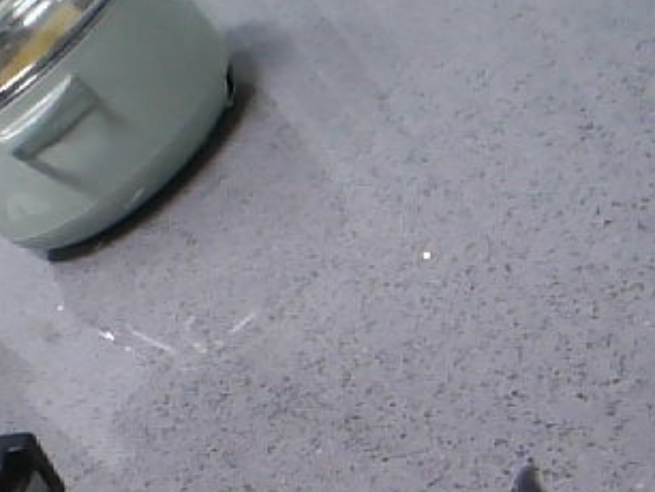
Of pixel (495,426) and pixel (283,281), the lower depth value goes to pixel (495,426).
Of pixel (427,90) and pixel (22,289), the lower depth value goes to pixel (427,90).
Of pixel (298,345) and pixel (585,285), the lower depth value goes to pixel (585,285).
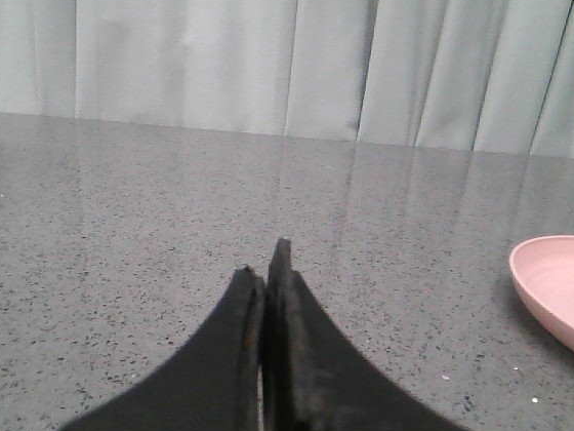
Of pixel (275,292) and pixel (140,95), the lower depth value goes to pixel (275,292).
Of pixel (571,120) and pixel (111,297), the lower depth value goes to pixel (111,297).
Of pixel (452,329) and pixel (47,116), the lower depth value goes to pixel (452,329).
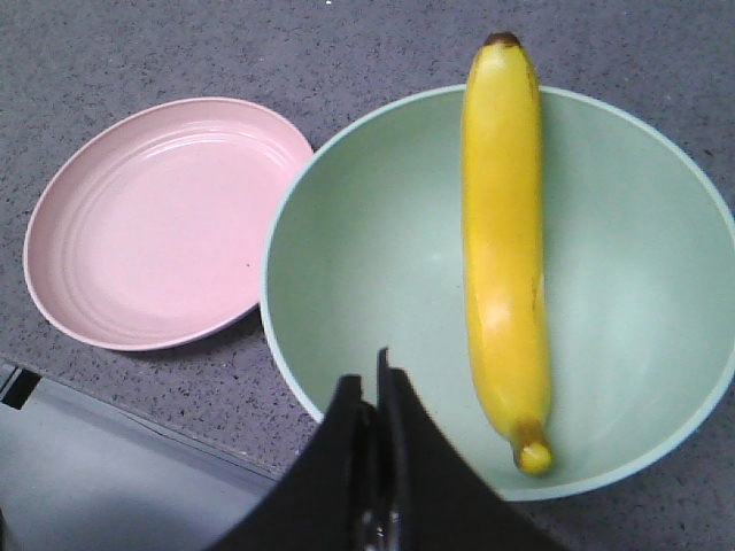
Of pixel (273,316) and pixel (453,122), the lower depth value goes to pixel (273,316).
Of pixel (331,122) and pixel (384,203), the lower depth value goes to pixel (384,203).
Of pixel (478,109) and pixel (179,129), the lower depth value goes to pixel (478,109).
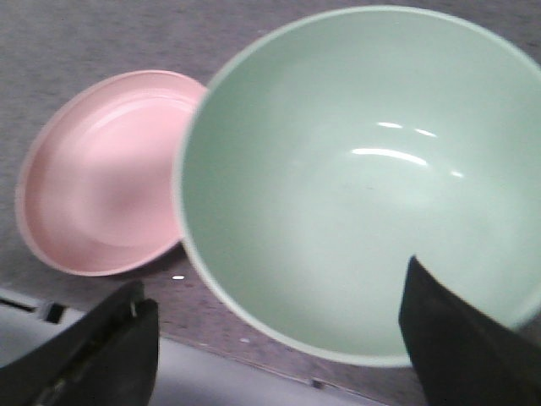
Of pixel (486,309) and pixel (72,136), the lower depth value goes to pixel (486,309).
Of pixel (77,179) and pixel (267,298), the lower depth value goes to pixel (267,298).
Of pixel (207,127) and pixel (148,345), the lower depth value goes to pixel (148,345).
